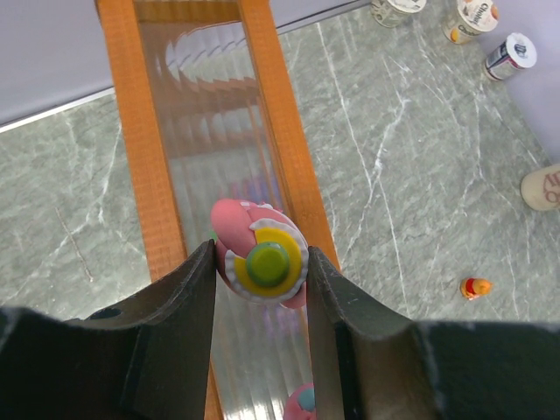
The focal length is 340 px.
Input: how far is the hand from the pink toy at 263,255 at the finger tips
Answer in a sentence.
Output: The pink toy at 263,255 lies roughly 19 mm from the fingertips.
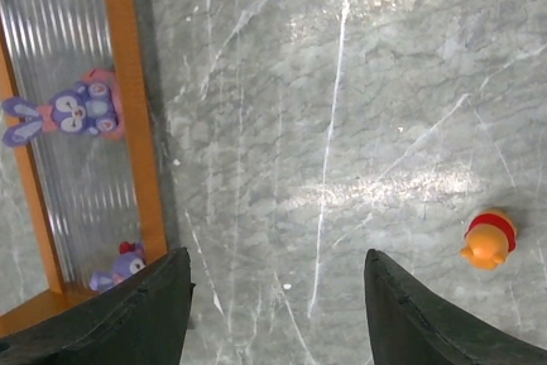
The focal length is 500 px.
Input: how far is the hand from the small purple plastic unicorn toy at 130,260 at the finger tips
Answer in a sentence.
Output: The small purple plastic unicorn toy at 130,260 lies roughly 331 mm from the fingertips.
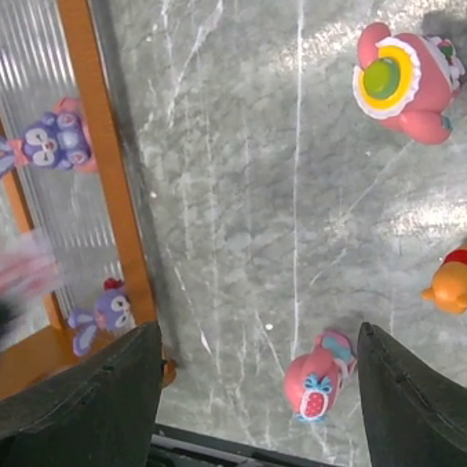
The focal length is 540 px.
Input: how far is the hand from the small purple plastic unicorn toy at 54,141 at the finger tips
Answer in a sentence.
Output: The small purple plastic unicorn toy at 54,141 lies roughly 347 mm from the fingertips.
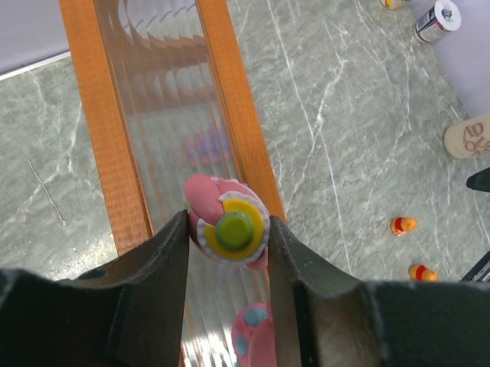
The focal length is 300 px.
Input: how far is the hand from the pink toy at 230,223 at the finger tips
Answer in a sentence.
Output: The pink toy at 230,223 lies roughly 19 mm from the fingertips.
